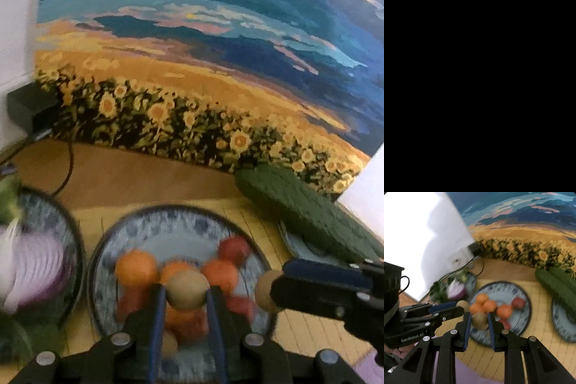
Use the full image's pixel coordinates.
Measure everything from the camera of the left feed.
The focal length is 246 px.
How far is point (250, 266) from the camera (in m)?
0.24
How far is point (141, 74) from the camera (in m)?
0.23
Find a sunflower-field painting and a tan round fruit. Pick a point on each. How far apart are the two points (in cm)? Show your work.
Sunflower-field painting: at (213, 75), depth: about 23.0 cm
Tan round fruit: at (188, 290), depth: about 12.0 cm
Gap in the image plane: about 20.1 cm
Depth gap = 23.0 - 12.0 = 11.0 cm
Total distance = sqrt(gap in the image plane^2 + depth gap^2) = sqrt(20.1^2 + 11.0^2) = 22.9 cm
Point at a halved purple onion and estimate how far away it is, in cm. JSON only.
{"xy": [20, 272], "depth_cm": 13.9}
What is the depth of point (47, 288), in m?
0.14
